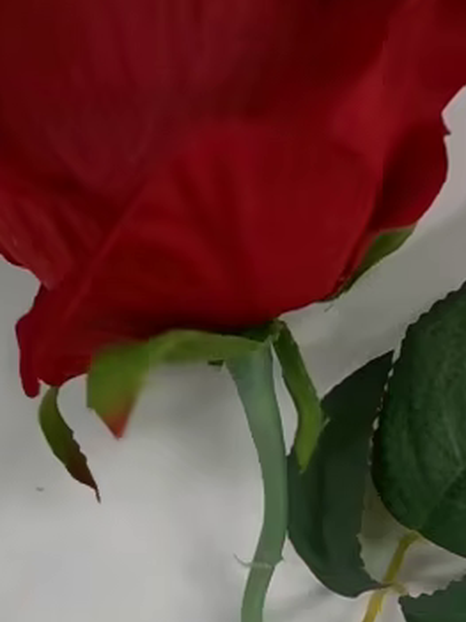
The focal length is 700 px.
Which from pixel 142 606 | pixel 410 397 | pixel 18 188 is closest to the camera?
pixel 18 188

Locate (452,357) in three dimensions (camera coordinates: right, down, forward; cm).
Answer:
(3.6, 0.8, 11.5)

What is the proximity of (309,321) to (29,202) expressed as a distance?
0.069 m

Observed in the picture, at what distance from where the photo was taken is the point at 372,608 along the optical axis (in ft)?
0.494

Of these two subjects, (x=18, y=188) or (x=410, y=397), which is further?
(x=410, y=397)

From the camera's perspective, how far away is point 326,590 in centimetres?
15.2

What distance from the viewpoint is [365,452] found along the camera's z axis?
12.7cm

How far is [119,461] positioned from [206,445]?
0.79 inches

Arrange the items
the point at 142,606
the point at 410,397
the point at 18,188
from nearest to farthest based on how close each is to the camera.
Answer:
the point at 18,188 < the point at 410,397 < the point at 142,606

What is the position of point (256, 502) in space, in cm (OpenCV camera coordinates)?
(0.5, 4.2, 15.0)

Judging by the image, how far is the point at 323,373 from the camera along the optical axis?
0.468ft

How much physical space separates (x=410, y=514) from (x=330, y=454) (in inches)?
0.73

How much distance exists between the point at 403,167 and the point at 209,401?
61 millimetres

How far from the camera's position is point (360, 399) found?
0.133 m

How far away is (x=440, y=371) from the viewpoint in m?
0.116

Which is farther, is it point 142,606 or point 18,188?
point 142,606

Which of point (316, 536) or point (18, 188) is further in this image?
point (316, 536)

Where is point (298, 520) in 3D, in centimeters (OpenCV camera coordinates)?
(1.4, 4.3, 14.0)

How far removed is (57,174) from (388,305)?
0.074 m

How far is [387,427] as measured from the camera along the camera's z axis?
0.123m

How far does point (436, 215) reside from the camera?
135 mm

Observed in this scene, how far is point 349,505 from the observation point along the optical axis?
130 millimetres

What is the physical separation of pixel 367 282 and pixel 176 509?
65 millimetres
